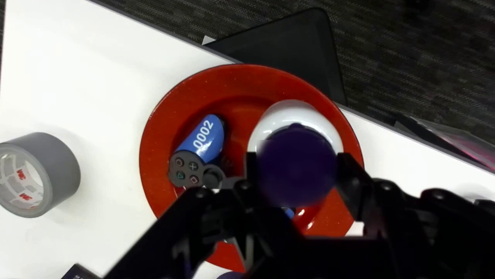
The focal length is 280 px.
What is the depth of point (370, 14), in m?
0.96
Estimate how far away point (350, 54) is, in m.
1.00
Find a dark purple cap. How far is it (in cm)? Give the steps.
Position in the image: (296, 154)
Edges: (296, 123), (296, 207)
Size in the image = 207 - 123 = 84 px
Actual size ~ 4.8 cm
Depth = focal length * actual size / size in the image = 280 * 4.8 / 84 = 16.0 cm
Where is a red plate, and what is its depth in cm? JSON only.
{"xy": [232, 91], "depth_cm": 30.5}
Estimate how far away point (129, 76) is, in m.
0.34
